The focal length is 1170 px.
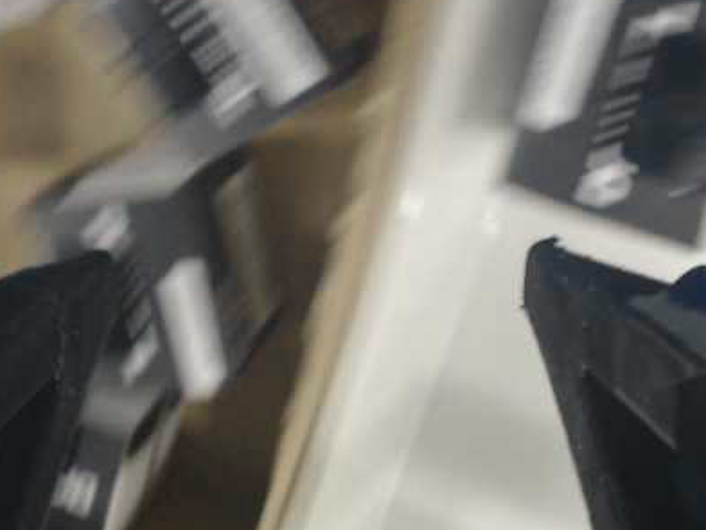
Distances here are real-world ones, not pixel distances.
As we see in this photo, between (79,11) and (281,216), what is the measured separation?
0.272 ft

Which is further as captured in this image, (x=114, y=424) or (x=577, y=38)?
(x=114, y=424)

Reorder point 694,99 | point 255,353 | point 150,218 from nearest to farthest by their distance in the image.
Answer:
1. point 694,99
2. point 150,218
3. point 255,353

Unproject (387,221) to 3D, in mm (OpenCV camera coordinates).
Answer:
(9, -11, 295)

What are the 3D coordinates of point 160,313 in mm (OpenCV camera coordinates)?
(-50, 13, 301)

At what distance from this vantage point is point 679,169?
0.831ft

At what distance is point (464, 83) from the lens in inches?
11.57

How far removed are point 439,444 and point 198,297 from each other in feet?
0.32

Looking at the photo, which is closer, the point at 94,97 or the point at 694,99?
the point at 694,99

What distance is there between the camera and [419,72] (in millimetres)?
280

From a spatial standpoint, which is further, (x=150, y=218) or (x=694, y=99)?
(x=150, y=218)

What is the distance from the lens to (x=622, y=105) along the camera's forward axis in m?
0.25

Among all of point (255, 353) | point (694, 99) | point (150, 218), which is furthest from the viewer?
point (255, 353)

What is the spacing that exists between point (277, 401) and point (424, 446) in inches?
1.88

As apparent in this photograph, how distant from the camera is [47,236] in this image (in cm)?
30.0

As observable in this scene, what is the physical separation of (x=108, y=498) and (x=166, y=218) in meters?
0.09

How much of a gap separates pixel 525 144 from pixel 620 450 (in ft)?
0.43

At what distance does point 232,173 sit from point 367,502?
0.369 feet

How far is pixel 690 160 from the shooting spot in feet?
0.83

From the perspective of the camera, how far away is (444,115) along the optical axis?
0.29m

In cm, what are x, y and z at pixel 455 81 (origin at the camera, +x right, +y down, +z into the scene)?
(2.5, -4.5, 28.9)

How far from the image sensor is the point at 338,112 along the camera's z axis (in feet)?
1.07

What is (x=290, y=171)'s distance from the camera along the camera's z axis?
13.25 inches
